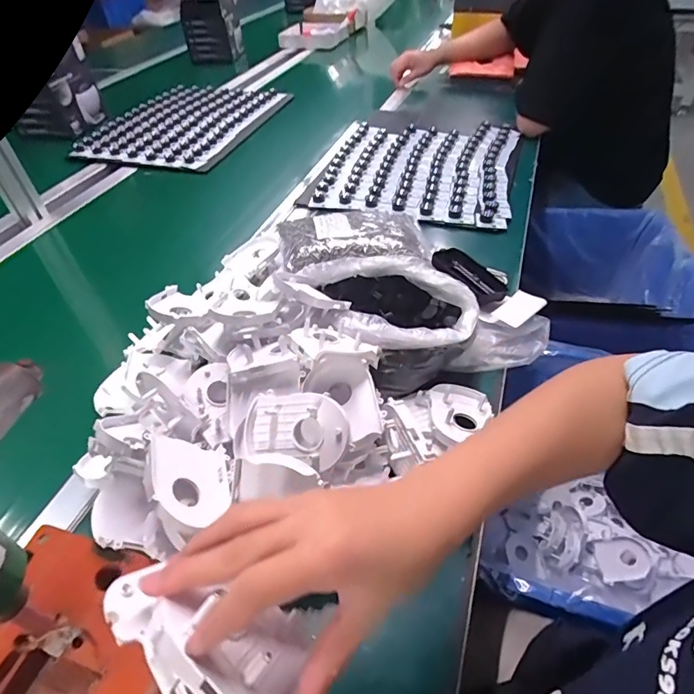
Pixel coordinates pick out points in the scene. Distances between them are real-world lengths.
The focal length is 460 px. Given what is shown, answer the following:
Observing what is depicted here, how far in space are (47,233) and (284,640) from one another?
866mm

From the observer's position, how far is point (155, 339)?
0.54m

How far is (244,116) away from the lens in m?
1.08

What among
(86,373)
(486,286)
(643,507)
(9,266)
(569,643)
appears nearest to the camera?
(643,507)

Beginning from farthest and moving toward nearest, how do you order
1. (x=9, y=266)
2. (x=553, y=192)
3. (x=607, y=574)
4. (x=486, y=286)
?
(x=553, y=192) > (x=9, y=266) > (x=607, y=574) > (x=486, y=286)

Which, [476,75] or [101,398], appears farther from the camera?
[476,75]

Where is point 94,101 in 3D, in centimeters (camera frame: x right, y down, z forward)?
(-59.5, -57.9, 107.4)

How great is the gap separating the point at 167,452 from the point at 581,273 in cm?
109.4

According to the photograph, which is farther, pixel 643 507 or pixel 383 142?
pixel 383 142

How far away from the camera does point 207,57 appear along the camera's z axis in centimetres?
138.1

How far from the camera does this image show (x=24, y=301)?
853 mm

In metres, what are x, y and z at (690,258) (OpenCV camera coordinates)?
(0.640, -0.165, 0.849)

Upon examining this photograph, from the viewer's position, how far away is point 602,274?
1.11 m

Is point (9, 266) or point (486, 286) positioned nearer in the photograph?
point (486, 286)

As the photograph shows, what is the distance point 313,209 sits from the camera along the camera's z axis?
0.79 metres

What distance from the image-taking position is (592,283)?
114.6 centimetres

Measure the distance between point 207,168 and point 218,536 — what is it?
34.01 inches

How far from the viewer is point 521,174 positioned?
84.3 centimetres

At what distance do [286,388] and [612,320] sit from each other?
0.63 meters

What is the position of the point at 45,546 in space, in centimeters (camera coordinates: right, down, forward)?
(-21.9, 14.5, 33.1)

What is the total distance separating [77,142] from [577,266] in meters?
1.18

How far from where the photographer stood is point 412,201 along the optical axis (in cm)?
77.9

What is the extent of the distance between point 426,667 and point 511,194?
0.71 meters
